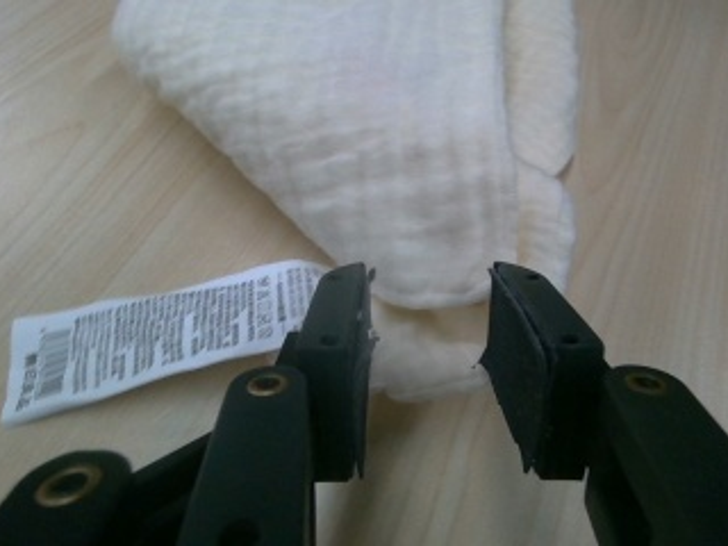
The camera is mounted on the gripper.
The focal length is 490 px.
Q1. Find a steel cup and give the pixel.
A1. can't see any steel cup

Q2. How far is the surface at (633, 158) from me, looking through this camera, in inches? Roughly is fine.
A2. 7in

Q3. is there a white care label here
True or false?
A3. true

Q4. distance camera the surface at (53, 292)
In inches, please. Roughly is fine.
A4. 5in

